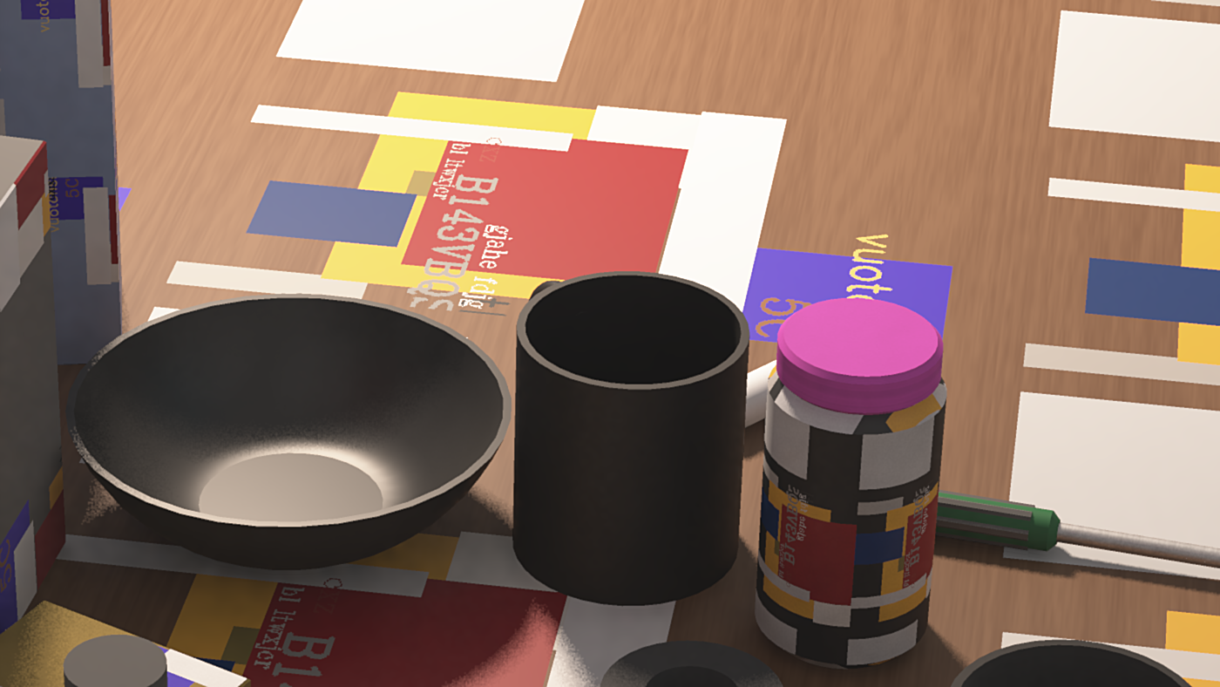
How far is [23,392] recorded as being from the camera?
136.9 cm

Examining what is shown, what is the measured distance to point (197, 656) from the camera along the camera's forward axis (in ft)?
4.54

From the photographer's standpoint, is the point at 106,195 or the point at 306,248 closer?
the point at 106,195

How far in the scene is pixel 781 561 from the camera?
53.99 inches

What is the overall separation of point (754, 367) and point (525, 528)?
6.68 inches

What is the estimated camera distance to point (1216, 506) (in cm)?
148.5

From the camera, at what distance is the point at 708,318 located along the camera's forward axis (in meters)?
1.44

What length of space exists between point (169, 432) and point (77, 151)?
0.11 m

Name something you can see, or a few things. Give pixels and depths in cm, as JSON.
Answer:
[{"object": "mug", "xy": [628, 452], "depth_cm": 138.4}, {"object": "jar", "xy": [850, 482], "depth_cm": 134.2}]

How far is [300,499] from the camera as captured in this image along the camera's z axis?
4.801 feet

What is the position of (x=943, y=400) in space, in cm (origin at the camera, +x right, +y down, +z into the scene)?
(11.3, 1.9, 135.1)

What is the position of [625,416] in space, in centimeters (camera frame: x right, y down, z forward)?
(0.5, 2.5, 137.7)

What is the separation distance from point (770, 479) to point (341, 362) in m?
0.21

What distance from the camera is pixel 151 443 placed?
147.3 cm

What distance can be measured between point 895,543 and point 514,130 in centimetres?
42.5

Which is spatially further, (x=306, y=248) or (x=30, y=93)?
(x=306, y=248)

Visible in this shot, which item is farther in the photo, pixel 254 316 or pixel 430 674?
pixel 254 316

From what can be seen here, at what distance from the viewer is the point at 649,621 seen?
4.625 ft
